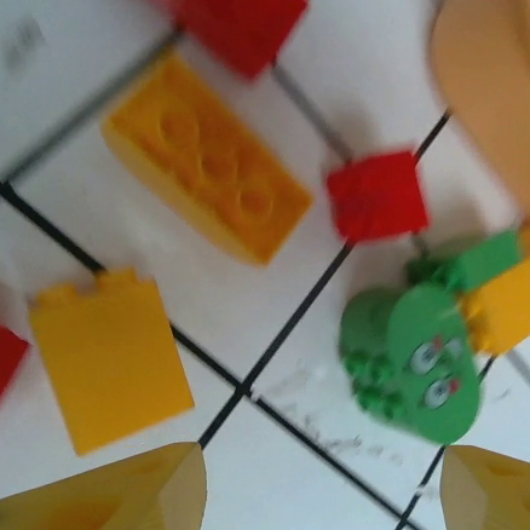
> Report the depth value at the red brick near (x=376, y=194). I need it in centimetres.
About 17.2 centimetres
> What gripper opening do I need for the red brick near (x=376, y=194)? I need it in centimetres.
About 3.6 centimetres
